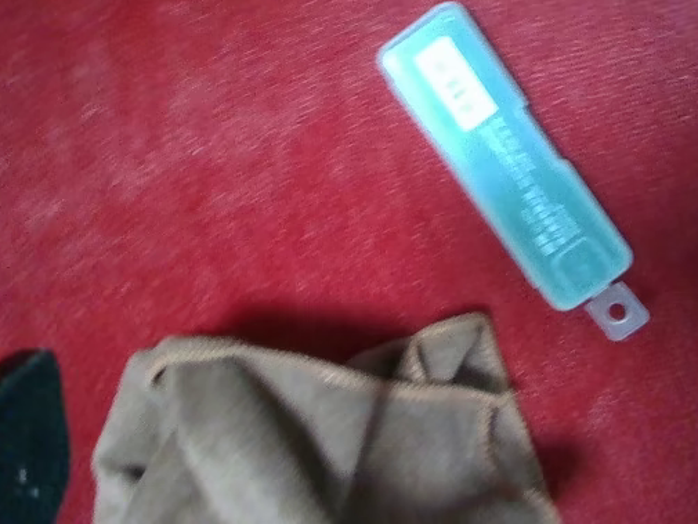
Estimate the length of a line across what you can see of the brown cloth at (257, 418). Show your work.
Actual size ≈ 16.3 cm
Opposite edges: (108, 418), (520, 418)
Size in the image = 520 - 108 = 412 px
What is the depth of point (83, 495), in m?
0.34
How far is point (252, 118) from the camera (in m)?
0.33
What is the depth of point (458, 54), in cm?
31.6
